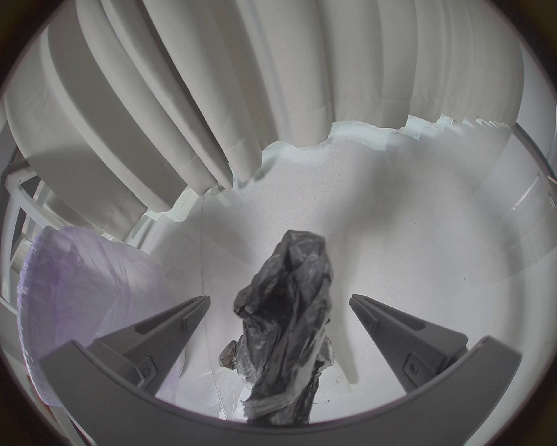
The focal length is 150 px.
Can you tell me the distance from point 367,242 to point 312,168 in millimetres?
198

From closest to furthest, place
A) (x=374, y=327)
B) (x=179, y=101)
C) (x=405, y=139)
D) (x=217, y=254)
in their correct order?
(x=374, y=327)
(x=179, y=101)
(x=217, y=254)
(x=405, y=139)

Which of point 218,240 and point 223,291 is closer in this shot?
point 223,291

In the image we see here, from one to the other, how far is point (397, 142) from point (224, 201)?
19.03 inches

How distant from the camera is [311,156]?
0.342 meters

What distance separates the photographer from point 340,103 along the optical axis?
29.6cm

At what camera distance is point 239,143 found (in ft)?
0.792

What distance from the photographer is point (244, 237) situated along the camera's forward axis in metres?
0.266

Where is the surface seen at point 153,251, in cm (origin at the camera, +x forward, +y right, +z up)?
(31.1, -32.0, -7.1)

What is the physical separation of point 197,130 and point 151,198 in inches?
8.56

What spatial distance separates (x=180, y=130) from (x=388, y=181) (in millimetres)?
392

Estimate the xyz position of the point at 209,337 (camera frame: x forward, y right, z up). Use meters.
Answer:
(0.186, -0.107, -0.178)

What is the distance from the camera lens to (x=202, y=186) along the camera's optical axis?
0.989 ft

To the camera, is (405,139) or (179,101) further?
(405,139)

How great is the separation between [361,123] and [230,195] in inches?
15.77

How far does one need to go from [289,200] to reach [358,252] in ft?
0.505

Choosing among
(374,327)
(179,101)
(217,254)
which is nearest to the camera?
(374,327)

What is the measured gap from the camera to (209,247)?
0.900ft

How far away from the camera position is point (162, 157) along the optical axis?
0.911 feet

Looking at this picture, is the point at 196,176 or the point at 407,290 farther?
the point at 196,176

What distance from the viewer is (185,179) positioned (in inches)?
10.87

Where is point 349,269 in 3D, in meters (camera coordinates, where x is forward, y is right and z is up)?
(0.196, 0.101, -0.065)

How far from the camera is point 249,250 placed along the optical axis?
0.250m
